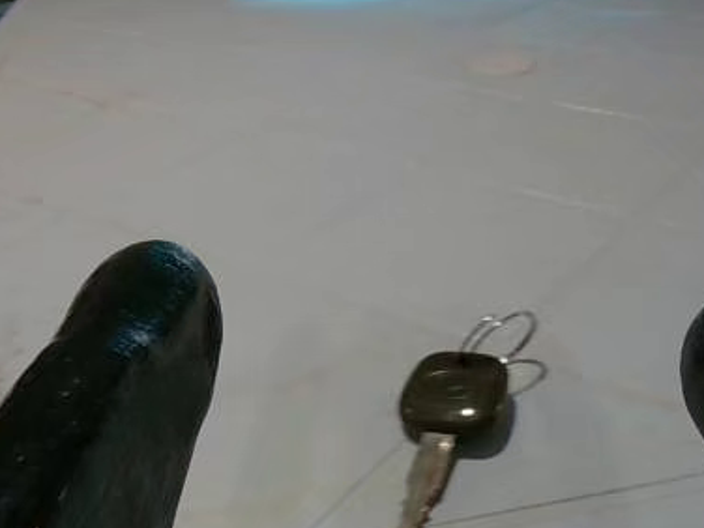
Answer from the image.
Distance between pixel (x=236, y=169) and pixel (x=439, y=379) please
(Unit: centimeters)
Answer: 20.3 cm
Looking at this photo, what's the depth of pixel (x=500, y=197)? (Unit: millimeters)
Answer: 361 mm
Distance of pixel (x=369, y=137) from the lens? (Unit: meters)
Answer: 0.425 m
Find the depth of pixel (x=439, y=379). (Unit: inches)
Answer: 9.4 in
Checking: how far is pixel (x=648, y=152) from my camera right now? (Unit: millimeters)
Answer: 393 mm
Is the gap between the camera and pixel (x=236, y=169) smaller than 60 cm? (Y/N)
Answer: Y
